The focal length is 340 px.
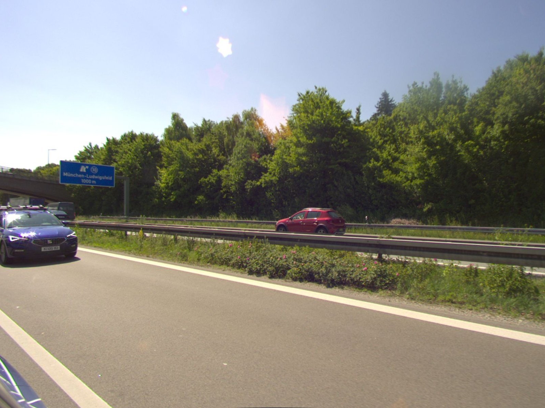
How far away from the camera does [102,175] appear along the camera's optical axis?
53.8 meters

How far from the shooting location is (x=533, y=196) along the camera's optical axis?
75.9 ft

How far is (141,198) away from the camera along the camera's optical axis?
5805cm

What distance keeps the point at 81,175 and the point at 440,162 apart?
48.8 m

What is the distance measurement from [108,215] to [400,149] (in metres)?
55.9

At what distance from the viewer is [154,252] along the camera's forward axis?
35.7 feet

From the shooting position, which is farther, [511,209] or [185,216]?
[185,216]

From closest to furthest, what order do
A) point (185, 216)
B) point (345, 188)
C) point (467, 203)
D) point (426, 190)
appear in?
point (467, 203) < point (426, 190) < point (345, 188) < point (185, 216)

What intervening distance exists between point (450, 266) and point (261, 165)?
32894 millimetres

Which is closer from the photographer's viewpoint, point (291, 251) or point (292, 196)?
point (291, 251)

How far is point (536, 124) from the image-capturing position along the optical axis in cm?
2170

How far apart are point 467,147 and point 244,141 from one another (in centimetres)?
2506

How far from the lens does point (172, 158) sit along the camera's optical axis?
2178 inches

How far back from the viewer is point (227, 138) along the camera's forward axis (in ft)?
172

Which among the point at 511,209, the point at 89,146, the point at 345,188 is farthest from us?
the point at 89,146

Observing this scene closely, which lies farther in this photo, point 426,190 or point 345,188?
point 345,188

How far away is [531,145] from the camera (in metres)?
22.2

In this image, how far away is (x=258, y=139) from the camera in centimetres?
4772

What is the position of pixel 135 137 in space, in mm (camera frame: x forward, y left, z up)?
(66574, 26704, 12604)

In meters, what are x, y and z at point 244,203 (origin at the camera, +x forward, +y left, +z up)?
(41.18, 3.45, 0.04)

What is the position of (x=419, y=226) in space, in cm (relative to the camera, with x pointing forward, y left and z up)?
(2373, -1033, -155)

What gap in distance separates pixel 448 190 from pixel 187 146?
133 ft

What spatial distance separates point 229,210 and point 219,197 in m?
2.32
